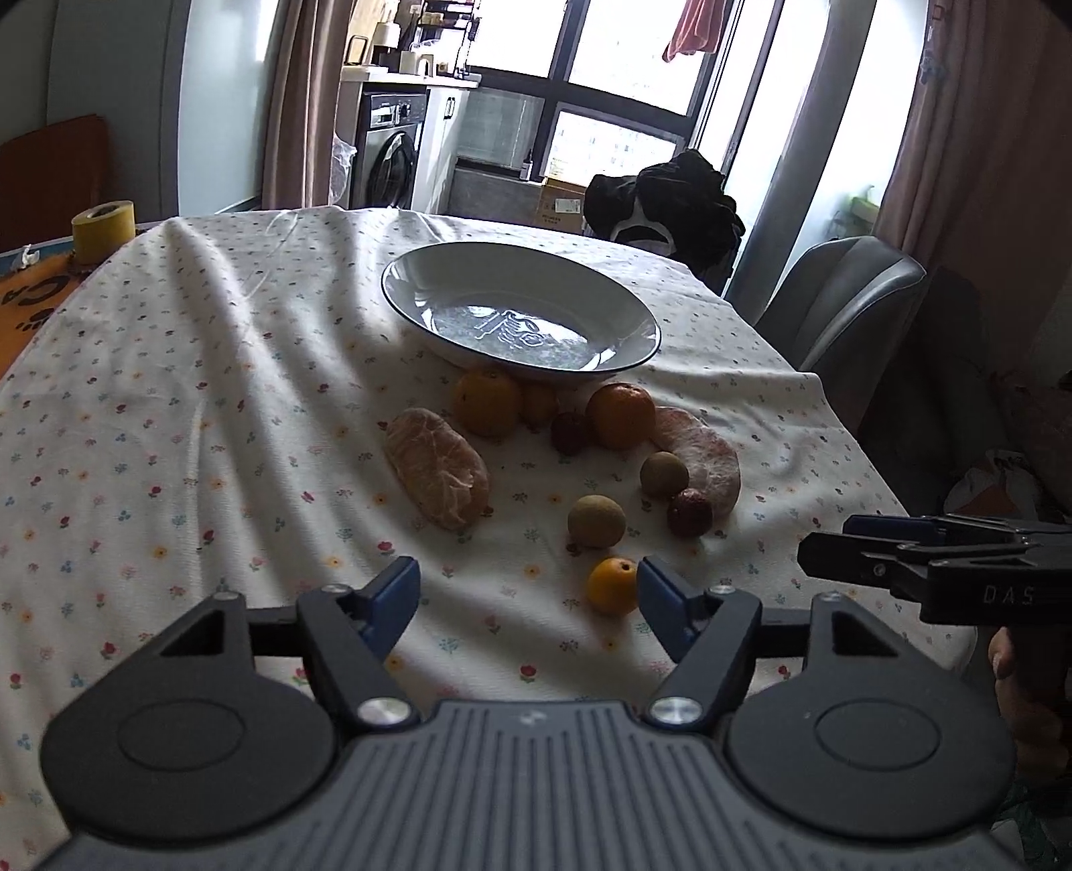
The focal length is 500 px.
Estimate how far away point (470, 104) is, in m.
2.393
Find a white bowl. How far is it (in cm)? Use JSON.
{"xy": [541, 315], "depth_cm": 39.6}
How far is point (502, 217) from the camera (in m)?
2.679
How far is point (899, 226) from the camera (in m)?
0.916
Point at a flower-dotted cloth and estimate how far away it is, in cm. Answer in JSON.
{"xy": [195, 419], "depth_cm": 23.4}
